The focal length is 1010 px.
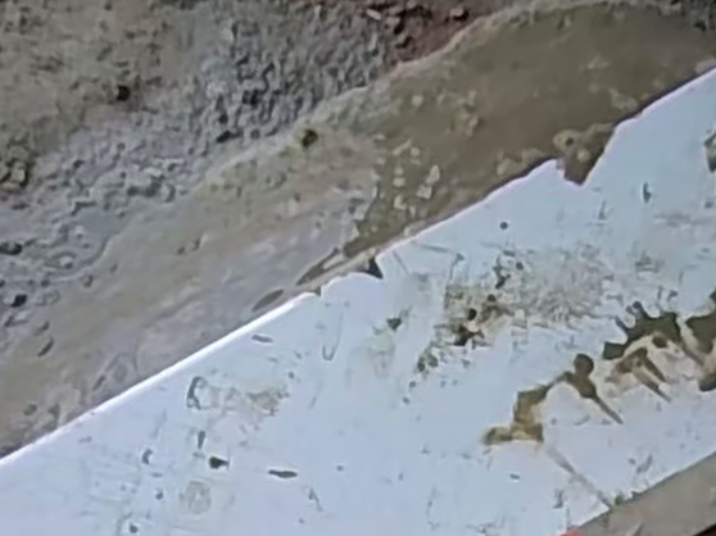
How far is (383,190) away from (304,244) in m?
0.05

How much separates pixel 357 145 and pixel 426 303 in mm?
110

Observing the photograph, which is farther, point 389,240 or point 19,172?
point 19,172

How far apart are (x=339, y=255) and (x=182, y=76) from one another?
16.5cm

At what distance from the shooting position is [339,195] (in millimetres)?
518

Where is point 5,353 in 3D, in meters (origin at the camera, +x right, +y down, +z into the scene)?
(-0.176, 0.045, 0.520)

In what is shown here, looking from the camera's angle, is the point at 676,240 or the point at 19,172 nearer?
the point at 676,240

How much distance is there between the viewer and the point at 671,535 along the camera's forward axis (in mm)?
356

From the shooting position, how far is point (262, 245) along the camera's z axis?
1.672ft

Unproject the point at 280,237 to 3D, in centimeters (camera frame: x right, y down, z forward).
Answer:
(-3.7, -1.3, 50.9)

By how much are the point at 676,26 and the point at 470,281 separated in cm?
20.6

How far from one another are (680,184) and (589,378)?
113 millimetres

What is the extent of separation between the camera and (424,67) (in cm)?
57.6

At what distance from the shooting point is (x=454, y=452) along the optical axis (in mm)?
438

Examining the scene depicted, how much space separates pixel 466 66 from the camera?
0.56 m

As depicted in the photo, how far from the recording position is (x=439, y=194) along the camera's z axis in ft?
1.64

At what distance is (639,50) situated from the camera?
0.53 m

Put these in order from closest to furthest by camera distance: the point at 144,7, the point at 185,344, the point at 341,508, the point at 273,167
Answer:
the point at 341,508 < the point at 185,344 < the point at 273,167 < the point at 144,7

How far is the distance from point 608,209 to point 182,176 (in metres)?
0.23

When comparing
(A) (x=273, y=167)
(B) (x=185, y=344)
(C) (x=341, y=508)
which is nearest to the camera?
(C) (x=341, y=508)

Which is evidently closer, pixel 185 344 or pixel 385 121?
pixel 185 344

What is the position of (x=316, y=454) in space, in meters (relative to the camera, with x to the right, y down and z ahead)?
(-0.018, 0.083, 0.443)

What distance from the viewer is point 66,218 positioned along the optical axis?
0.56 metres
